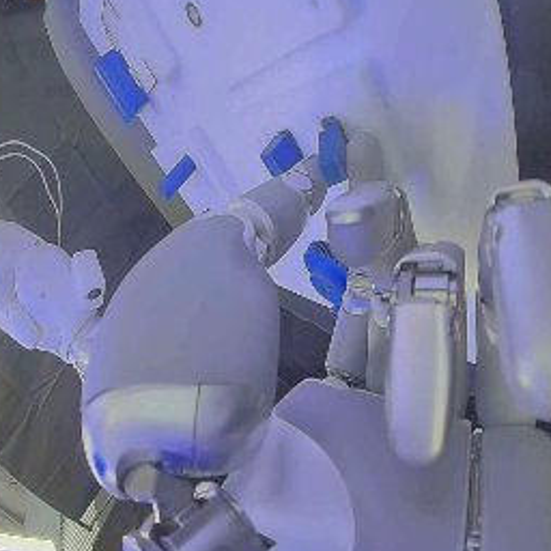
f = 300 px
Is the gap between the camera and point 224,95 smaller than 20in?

Yes.

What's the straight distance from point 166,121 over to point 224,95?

~5.4in.

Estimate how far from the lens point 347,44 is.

~3.8in.

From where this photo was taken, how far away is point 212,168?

~10.3in.

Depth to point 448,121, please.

~3.6in.

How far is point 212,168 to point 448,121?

~8.5in.

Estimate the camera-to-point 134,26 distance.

~6.5in.

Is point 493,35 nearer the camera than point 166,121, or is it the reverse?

Point 493,35.

